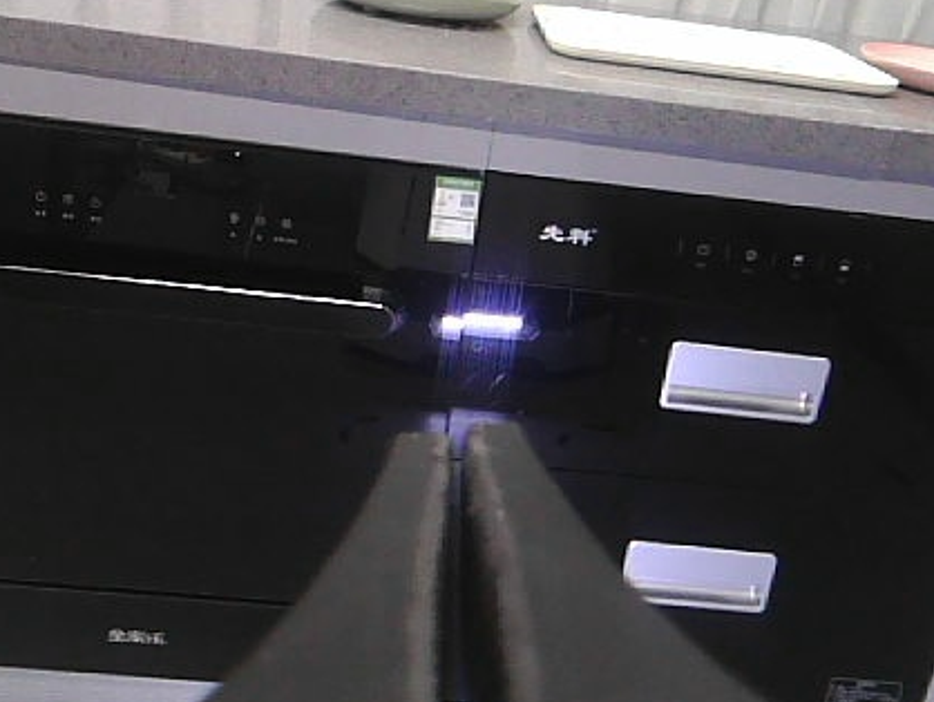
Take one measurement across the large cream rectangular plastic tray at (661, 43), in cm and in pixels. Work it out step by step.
True span ≈ 38.2 cm
Endpoints: (541, 28), (878, 70)
Span in pixels = sqrt((878 - 541)^2 + (70 - 28)^2) = 340 px
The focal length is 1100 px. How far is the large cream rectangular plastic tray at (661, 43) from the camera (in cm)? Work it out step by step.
Depth = focal length * true span / span in pixels = 1100 * 38.2 / 340 = 123.6 cm
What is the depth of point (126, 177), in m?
1.02
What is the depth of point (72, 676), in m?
1.22
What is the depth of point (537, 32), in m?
1.26
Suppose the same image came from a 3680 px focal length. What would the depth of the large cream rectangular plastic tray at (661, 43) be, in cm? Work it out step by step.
Depth = focal length * true span / span in pixels = 3680 * 38.2 / 340 = 413.5 cm
